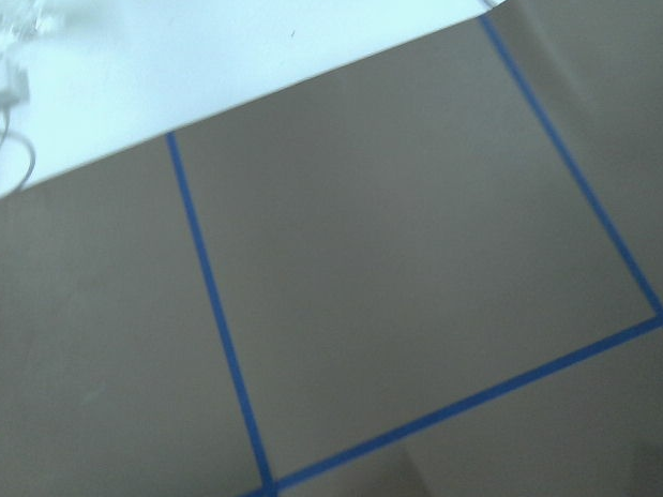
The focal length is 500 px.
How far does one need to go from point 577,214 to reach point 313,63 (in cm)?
36.1

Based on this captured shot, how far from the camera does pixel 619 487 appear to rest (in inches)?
17.01

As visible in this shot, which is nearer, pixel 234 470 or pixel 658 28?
pixel 234 470

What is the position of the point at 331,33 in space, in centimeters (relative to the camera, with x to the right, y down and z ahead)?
(0.0, -27.7, 64.3)

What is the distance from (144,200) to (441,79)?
1.253 feet

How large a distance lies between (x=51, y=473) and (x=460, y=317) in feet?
1.405

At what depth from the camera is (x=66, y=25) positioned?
68.9 centimetres

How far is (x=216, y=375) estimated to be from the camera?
1.640 feet

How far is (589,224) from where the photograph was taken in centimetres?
52.1

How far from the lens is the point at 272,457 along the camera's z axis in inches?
18.38

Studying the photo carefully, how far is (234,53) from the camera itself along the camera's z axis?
0.647 meters

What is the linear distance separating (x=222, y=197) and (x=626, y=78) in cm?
48.9

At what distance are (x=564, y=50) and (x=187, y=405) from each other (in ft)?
1.932

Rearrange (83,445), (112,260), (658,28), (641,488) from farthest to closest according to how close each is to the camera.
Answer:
(658,28) → (112,260) → (83,445) → (641,488)

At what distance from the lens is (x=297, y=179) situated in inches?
22.49

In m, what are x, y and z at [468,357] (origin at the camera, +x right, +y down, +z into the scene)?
(0.133, 0.106, 0.484)

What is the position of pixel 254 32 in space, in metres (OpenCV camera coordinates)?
(-0.101, -0.284, 0.655)

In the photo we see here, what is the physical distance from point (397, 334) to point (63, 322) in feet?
1.171

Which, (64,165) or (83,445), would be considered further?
(64,165)

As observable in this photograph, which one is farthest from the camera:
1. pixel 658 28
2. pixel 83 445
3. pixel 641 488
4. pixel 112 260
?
pixel 658 28

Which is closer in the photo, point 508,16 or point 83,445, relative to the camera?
point 83,445

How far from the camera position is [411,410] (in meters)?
0.471

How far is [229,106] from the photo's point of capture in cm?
61.6
